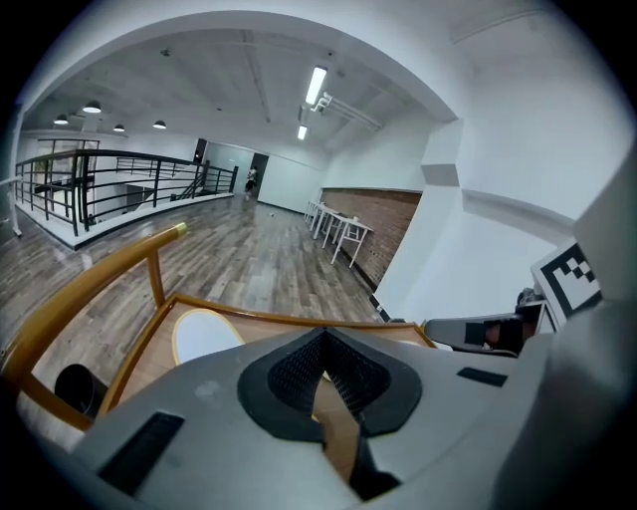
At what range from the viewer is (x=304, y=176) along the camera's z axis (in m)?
5.265

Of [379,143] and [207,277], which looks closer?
[207,277]

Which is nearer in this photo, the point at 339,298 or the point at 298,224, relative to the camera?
the point at 339,298

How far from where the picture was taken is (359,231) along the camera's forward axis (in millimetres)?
2669

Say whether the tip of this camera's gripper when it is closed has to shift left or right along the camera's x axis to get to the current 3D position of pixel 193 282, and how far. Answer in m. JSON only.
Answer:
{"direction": "left", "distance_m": 1.100}

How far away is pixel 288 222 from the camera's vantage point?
4.219 m

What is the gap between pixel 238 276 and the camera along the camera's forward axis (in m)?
1.361

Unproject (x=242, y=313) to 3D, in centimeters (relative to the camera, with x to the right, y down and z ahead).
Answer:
(-15.4, 11.4, 26.0)

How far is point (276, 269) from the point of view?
173.1 cm

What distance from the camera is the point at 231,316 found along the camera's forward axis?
0.252 meters

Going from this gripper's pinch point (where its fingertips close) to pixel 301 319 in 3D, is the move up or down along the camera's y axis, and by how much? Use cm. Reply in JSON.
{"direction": "down", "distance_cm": 8.4}

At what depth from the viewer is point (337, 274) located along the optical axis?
7.163 ft

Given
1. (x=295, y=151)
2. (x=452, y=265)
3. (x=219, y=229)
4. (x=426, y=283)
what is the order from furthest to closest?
(x=295, y=151) > (x=219, y=229) > (x=426, y=283) > (x=452, y=265)

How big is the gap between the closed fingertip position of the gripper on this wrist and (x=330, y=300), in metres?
1.495

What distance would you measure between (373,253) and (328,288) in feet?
3.191

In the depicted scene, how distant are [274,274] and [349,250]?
1.751m

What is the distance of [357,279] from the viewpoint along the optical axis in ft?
7.303

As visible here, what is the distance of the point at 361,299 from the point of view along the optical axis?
1754 mm

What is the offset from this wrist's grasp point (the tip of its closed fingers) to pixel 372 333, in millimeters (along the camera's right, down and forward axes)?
(117, 144, 233)

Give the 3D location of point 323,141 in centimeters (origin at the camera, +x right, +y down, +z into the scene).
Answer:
(5.0, -415.3, 483.5)

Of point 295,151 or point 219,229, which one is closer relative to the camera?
point 219,229

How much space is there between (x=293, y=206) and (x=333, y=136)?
9.417 feet

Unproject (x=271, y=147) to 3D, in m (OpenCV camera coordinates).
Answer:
(-1.837, -3.811, 4.608)

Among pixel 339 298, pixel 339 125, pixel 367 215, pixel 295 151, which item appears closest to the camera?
pixel 339 298

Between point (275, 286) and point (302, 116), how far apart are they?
3.955m

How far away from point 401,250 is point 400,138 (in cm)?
180.6

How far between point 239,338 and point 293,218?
5.009 m
